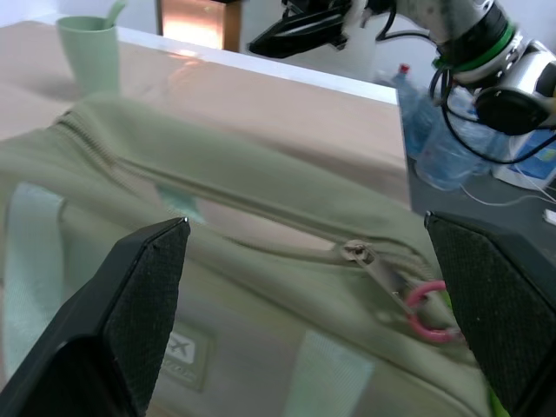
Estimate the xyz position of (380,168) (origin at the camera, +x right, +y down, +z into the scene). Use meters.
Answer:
(0.137, -0.054, 0.465)

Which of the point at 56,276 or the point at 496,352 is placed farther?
the point at 56,276

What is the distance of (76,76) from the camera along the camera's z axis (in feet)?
1.50

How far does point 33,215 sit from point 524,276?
196mm

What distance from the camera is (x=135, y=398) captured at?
6.5 cm

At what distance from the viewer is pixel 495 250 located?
0.07m

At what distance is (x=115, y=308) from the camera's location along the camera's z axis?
0.199 ft

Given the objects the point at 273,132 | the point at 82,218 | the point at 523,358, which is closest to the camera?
the point at 523,358

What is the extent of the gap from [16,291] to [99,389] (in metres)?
0.15

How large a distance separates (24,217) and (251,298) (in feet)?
0.40

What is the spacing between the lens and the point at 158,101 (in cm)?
52.0

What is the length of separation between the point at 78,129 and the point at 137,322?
0.16m

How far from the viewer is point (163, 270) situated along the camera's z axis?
83 mm

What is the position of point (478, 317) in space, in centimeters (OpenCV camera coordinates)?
(4.5, 2.5, 7.7)

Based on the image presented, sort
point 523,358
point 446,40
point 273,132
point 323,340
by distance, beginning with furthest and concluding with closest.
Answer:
point 273,132 → point 446,40 → point 323,340 → point 523,358

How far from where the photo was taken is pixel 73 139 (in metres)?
0.19

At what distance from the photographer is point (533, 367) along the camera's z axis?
0.201ft

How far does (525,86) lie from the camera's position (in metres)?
0.32

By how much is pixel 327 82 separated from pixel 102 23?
0.42 m

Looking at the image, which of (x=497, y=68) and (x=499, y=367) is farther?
(x=497, y=68)

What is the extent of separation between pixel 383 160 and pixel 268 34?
0.28 metres

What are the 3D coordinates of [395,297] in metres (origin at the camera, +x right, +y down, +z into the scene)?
(0.044, 0.033, 0.127)

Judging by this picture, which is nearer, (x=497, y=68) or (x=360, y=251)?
(x=360, y=251)
